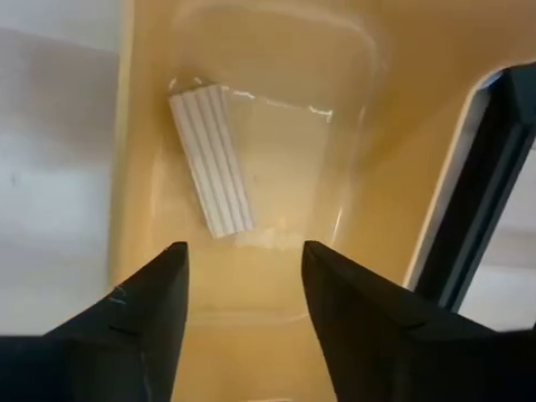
> is the plain wooden bar over 0.94 cm wide
yes
> From where this photo was taken, how far away is the plain wooden bar? Answer in cm.
17.2
> What's the real length of the plain wooden bar, longest dimension? Answer in cm.
7.3
